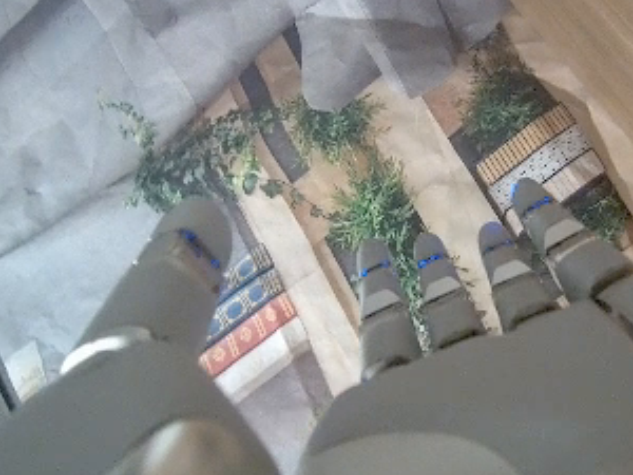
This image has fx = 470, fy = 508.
Need depth of the spot at [30, 357] from the camera. A rough figure will do. Write numbers in words.
thirty-one inches
How much is the distance from the spot at [212, 186] to the spot at [406, 93]? A rough figure will do. Write numbers in words.
eleven inches
How far is the spot at [391, 104] to the spot at [532, 1]? A rough figure will do. Write numbers in words.
seven inches
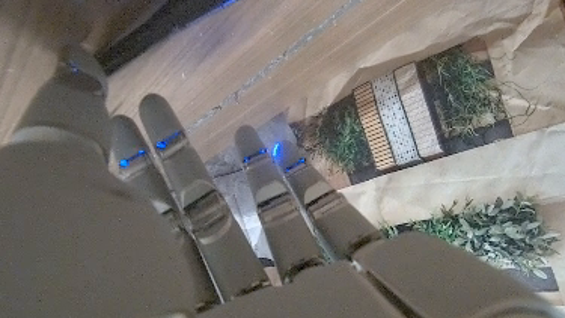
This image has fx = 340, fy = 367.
Need depth of the spot at [345, 127] from the camera. A rough figure will do. Write numbers in words.
twenty-one inches
How much is the distance from the spot at [555, 190] to the spot at [380, 32]? A rough figure will do. Write numbers in words.
ten inches
How far is the spot at [2, 53] to the spot at [403, 116]? A rough figure will do. Write numbers in words.
nineteen inches
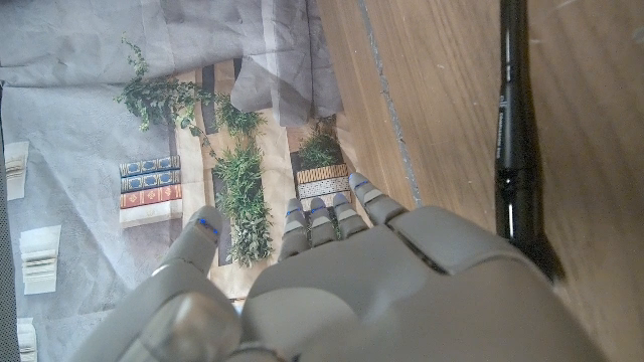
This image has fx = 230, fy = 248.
Need depth of the spot at [236, 179] from the camera. A rough figure will do. Write numbers in words.
twenty inches
How much is the distance from the spot at [332, 89] to the spot at [546, 54]? A rough figure will do. Write numbers in words.
nineteen inches
How far is the spot at [236, 179] to the spot at [538, 84]? A rough figure will do. Write numbers in words.
twenty inches
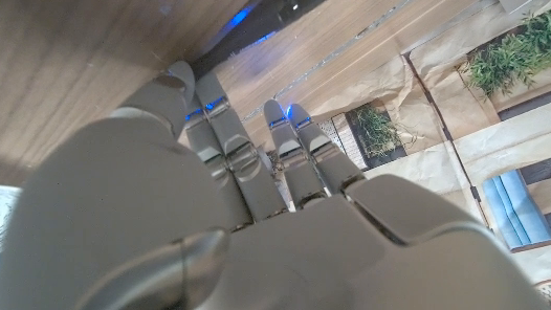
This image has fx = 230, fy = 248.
Need depth of the spot at [463, 71] from the camera. A rough figure will do. Write numbers in words.
seventeen inches
How much is the distance from the spot at [509, 214] to the spot at [474, 63]? A rough figure will do. Write numbers in words.
ten inches
How far is the spot at [400, 144] to the spot at [505, 229]? A rough figure will do. Write numbers in words.
eight inches
